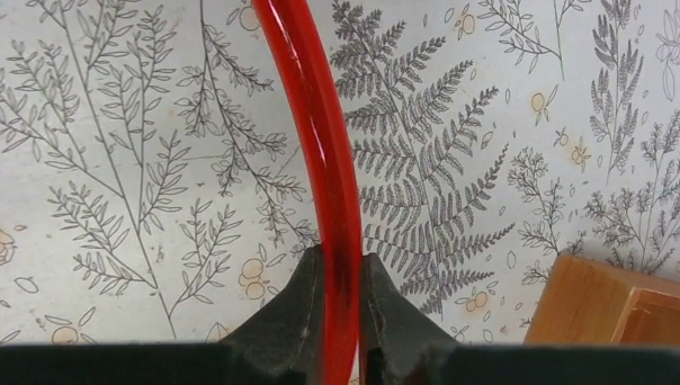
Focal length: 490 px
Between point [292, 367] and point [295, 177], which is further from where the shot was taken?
point [295, 177]
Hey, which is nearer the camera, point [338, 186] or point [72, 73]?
point [338, 186]
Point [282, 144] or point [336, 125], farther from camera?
point [282, 144]
